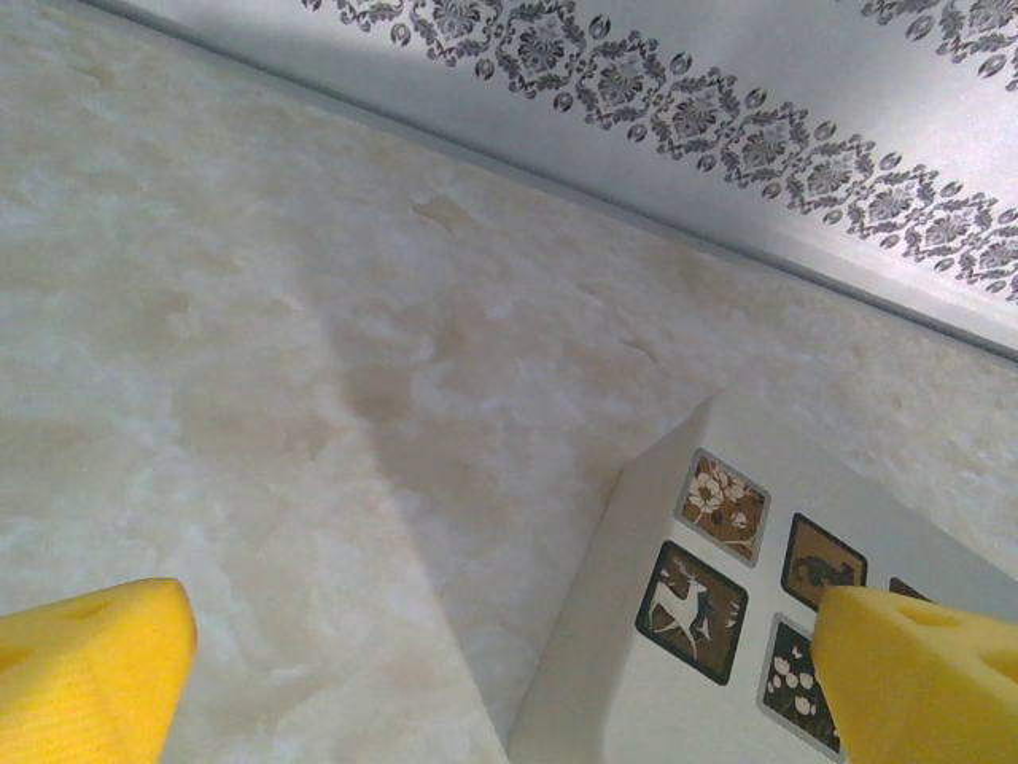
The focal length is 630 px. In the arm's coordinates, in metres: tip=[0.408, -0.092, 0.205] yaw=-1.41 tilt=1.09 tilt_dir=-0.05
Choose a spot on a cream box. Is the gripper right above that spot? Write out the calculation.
Cream box: at (629, 669)
Going straight down, the gripper lands at: (314, 729)
Gap right in the image ≈ 0.088 m
Gap up in the image ≈ 0.014 m
Image right, in the arm's axes = (cos(yaw), sin(yaw)) = (cos(-1.41), sin(-1.41)) = (0.160, -0.987)
Image up, in the arm's axes = (-sin(yaw), cos(yaw)) = (0.987, 0.160)
Move = gap right * image right + gap up * image up = 0.088 * (0.160, -0.987) + 0.014 * (0.987, 0.160) = (0.028, -0.085) m
New position = tip + move = (0.408, -0.092) + (0.028, -0.085) = (0.436, -0.177) m
Length of the move = sqrt(0.028^2 + (-0.085)^2) = 0.089 m
Lined up (within 0.02 m)? 0.089 >= 0.02, so no
